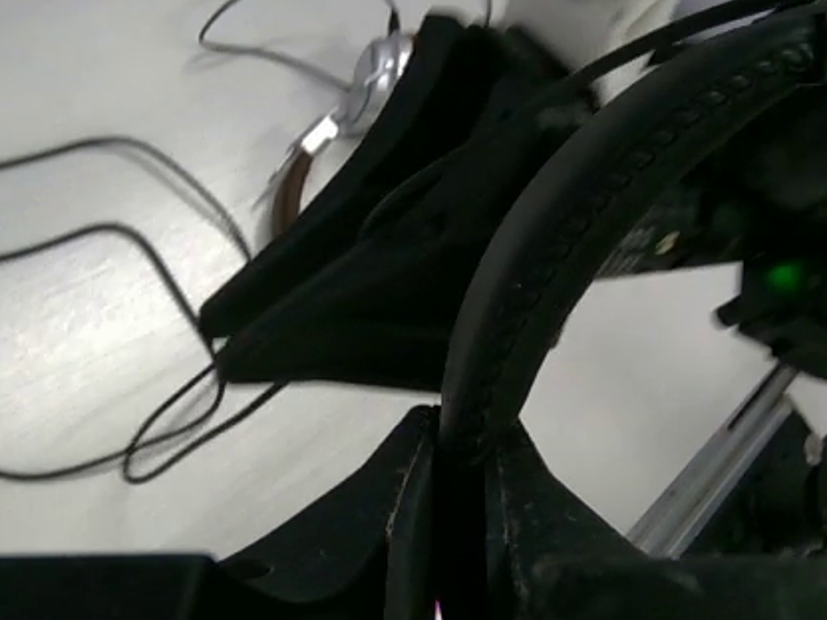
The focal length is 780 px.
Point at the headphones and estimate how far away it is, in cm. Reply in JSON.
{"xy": [380, 66], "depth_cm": 48.5}
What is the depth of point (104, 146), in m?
0.443
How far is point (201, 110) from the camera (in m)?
0.480
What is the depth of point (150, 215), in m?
0.445
